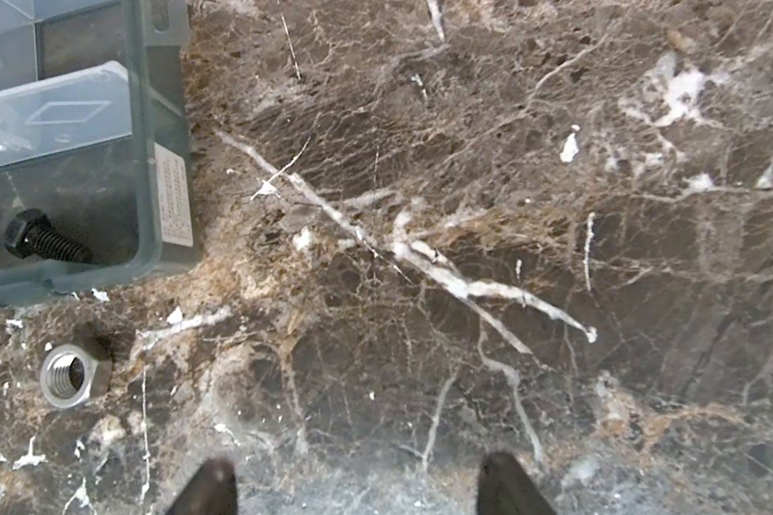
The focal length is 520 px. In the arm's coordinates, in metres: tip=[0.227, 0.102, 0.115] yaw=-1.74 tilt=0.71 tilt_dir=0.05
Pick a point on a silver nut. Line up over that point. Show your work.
Silver nut: pixel (75, 377)
Spot straight below the gripper: (406, 395)
Error right in the picture: about -0.140 m
Error up in the picture: about 0.005 m
Picture right, in the arm's axes = (cos(yaw), sin(yaw)) = (cos(-1.74), sin(-1.74)) = (-0.168, -0.986)
Picture up, in the arm's axes = (-sin(yaw), cos(yaw)) = (0.986, -0.168)
Move = error right * picture right + error up * picture up = -0.140 * (-0.168, -0.986) + 0.005 * (0.986, -0.168) = (0.028, 0.137) m
New position = tip + move = (0.227, 0.102) + (0.028, 0.137) = (0.255, 0.239) m
Distance to move = sqrt(0.028^2 + 0.137^2) = 0.140 m
Already lined up (within 0.02 m)? 0.140 >= 0.02, so no
